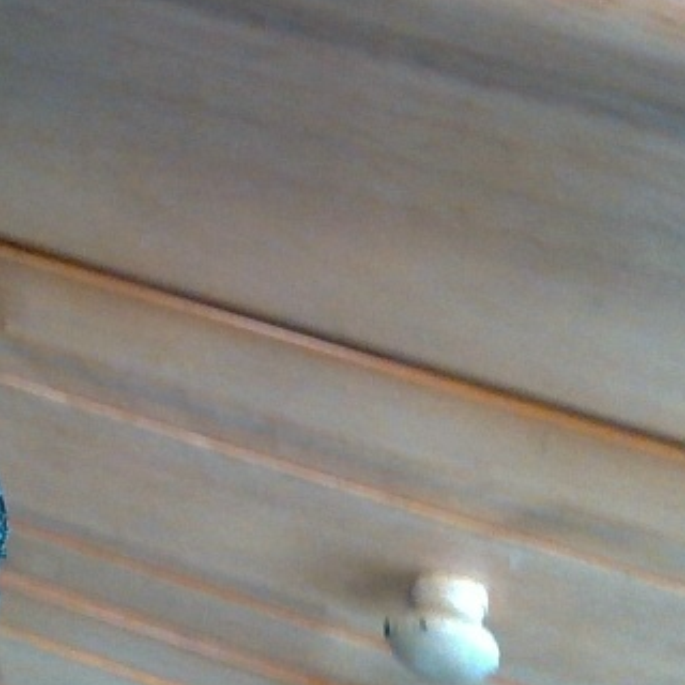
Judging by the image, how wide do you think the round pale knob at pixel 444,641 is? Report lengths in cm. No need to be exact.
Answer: 2
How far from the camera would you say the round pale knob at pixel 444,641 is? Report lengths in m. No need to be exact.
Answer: 0.19
